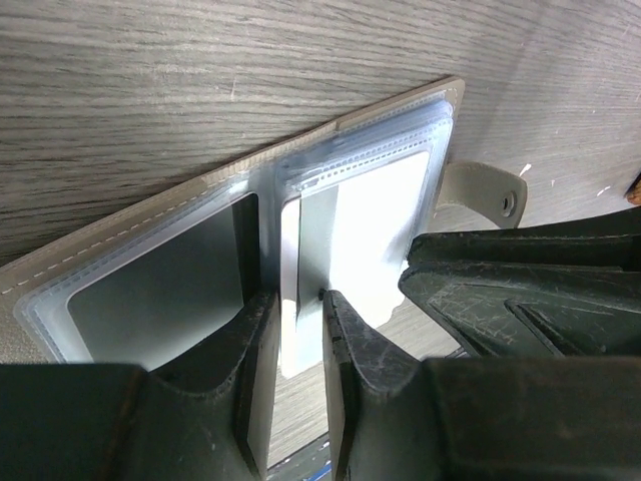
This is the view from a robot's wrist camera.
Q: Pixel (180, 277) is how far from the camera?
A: Around 11.4 centimetres
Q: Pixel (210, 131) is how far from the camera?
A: Around 10.1 centimetres
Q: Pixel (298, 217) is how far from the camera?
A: Around 12.1 centimetres
